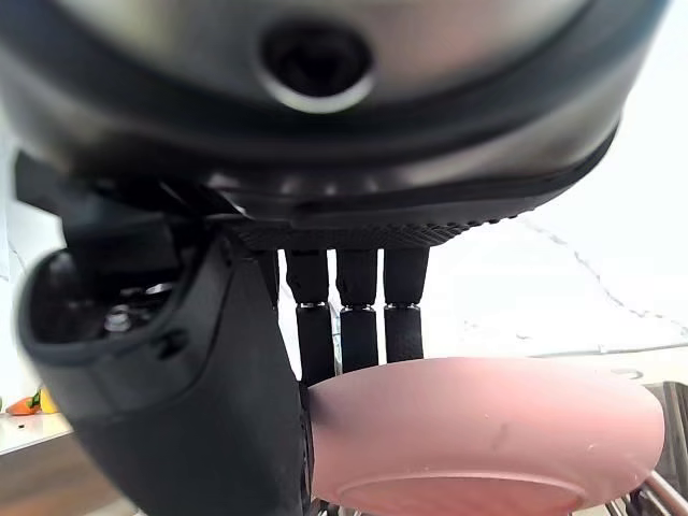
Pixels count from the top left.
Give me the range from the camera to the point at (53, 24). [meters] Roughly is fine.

It's 0.04 meters away.

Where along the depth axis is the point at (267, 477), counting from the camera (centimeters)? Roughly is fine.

7 centimeters or so.

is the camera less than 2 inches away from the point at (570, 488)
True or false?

False.

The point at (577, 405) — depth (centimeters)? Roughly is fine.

Looks like 9 centimeters.

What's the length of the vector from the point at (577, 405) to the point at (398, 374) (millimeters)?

Somewhere around 52 millimeters.

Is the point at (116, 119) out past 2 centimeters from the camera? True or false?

True.

